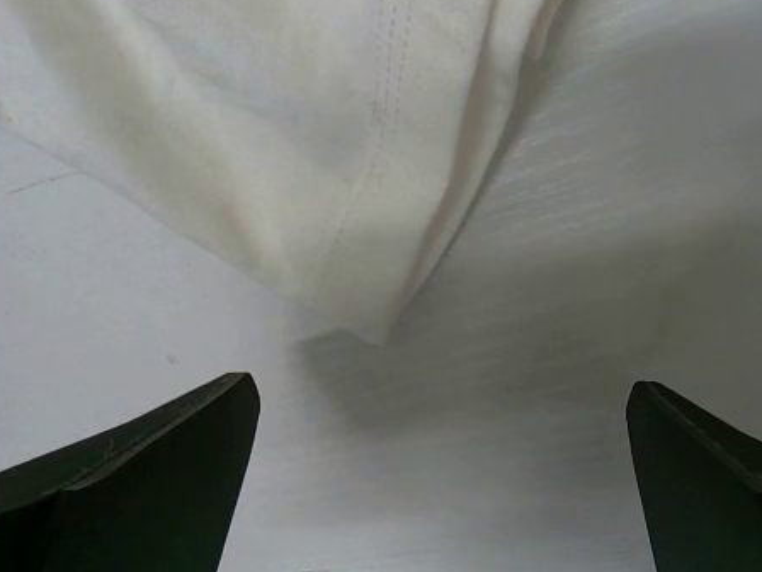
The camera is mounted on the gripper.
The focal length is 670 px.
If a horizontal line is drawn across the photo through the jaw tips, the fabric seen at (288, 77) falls above it.
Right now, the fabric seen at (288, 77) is 7.5 centimeters from the gripper tips.
